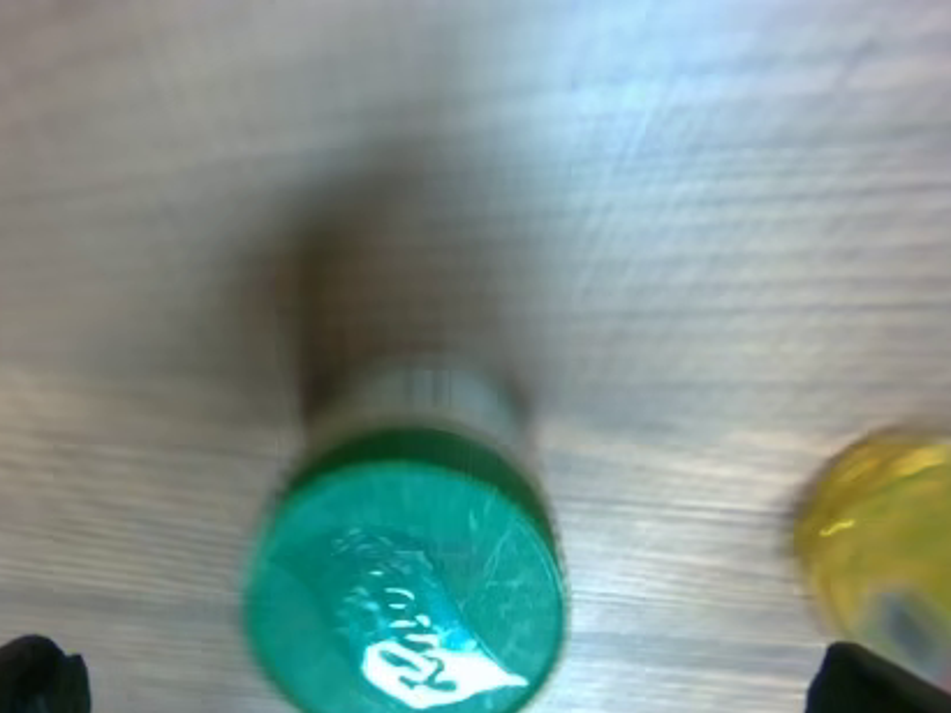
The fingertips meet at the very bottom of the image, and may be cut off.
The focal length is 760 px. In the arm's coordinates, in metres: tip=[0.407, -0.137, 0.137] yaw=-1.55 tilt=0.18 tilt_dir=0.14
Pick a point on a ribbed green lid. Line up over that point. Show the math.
Ribbed green lid: at (406, 614)
Spot straight below the gripper: (428, 500)
Offset right in the picture ~ -0.005 m
Offset up in the picture ~ -0.026 m
Picture right, in the arm's axes = (cos(yaw), sin(yaw)) = (cos(-1.55), sin(-1.55)) = (0.021, -1.000)
Picture up, in the arm's axes = (-sin(yaw), cos(yaw)) = (1.000, 0.021)
Move = offset right * picture right + offset up * picture up = -0.005 * (0.021, -1.000) + (-0.026) * (1.000, 0.021) = (-0.026, 0.004) m
Target = tip + move = (0.407, -0.137) + (-0.026, 0.004) = (0.381, -0.133) m
Length of the move = sqrt((-0.026)**2 + 0.004**2) = 0.026 m
Lined up already (within 0.02 m)? 0.026 >= 0.02, so no
